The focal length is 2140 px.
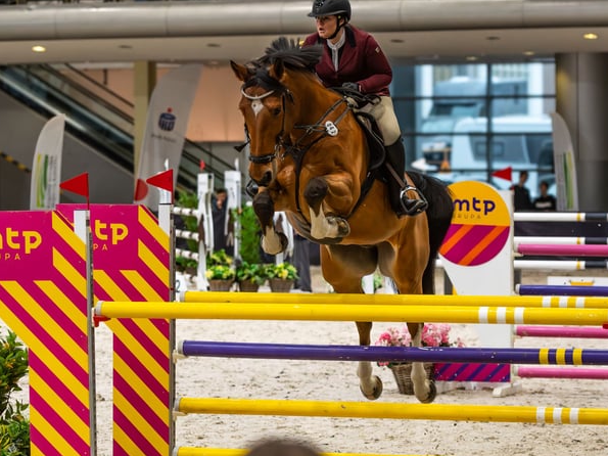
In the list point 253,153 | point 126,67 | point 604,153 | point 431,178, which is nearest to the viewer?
point 253,153

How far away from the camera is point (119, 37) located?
3110 cm

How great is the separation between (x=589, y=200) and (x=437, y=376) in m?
21.2

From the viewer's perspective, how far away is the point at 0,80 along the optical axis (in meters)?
40.3

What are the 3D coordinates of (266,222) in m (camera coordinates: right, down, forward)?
(-0.14, -0.02, 7.97)

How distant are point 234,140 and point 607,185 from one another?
12907 mm

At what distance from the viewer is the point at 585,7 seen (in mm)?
28286

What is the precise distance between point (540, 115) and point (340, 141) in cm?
4039

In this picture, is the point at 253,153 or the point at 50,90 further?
the point at 50,90

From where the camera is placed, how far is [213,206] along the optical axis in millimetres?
30012

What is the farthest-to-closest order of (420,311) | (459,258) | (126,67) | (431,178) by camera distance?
1. (126,67)
2. (459,258)
3. (431,178)
4. (420,311)

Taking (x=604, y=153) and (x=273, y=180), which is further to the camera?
(x=604, y=153)

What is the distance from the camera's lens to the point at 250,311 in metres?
6.73

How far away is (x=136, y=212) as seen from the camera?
26.9ft

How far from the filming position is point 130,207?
8.20m

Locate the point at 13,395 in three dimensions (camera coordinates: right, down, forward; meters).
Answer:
(-1.97, 1.13, 14.55)

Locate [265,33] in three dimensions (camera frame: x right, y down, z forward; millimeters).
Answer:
(-543, -2722, 29954)

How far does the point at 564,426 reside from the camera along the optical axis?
1260 centimetres

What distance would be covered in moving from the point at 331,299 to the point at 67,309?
35.8 inches

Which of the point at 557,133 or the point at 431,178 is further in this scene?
the point at 557,133

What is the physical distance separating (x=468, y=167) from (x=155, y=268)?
132 feet

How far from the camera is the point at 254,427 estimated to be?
12677 millimetres

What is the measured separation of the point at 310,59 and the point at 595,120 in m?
27.0
